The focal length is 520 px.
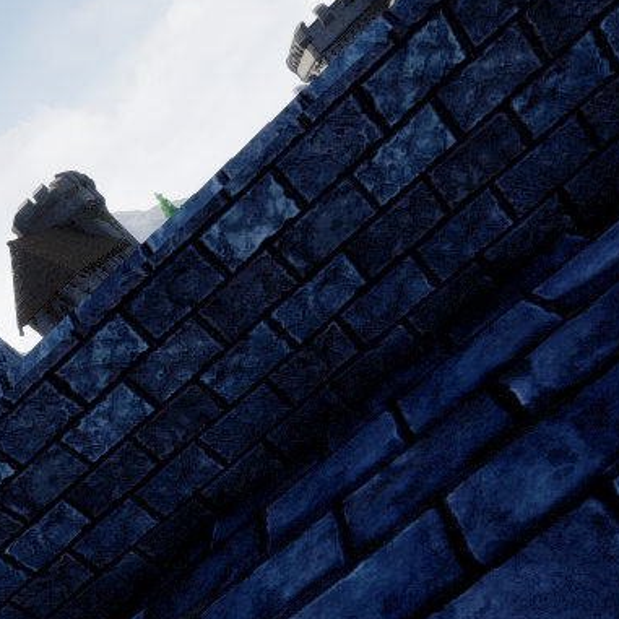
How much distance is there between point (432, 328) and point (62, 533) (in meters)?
1.75

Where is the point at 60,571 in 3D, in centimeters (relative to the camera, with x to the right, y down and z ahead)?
(-107, 113, 221)

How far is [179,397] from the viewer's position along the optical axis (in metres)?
2.03

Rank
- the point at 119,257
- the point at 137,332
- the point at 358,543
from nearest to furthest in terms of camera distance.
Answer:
the point at 358,543 < the point at 137,332 < the point at 119,257

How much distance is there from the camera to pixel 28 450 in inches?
80.3

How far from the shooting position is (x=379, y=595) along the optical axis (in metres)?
1.27

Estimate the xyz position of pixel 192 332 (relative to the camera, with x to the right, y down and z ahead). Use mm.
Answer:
(-433, 92, 1963)

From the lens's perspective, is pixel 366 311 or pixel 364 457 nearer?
pixel 364 457

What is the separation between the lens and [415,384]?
1.92 meters

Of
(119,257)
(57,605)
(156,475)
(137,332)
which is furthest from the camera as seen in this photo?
(119,257)

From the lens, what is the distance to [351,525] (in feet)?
5.19

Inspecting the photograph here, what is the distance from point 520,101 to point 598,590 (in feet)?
5.11

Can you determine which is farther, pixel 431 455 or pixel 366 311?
pixel 366 311

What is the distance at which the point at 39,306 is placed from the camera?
43.0 meters

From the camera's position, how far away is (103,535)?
7.14 feet

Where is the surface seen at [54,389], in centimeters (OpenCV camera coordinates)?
(-96, 31, 198)

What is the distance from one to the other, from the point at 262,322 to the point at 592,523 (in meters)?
1.28

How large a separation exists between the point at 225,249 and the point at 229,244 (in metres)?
0.02

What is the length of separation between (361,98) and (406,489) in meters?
1.28

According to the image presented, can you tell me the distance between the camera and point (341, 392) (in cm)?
208

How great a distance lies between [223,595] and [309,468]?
529 mm

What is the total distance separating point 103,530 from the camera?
7.12 feet

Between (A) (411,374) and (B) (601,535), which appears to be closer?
(B) (601,535)
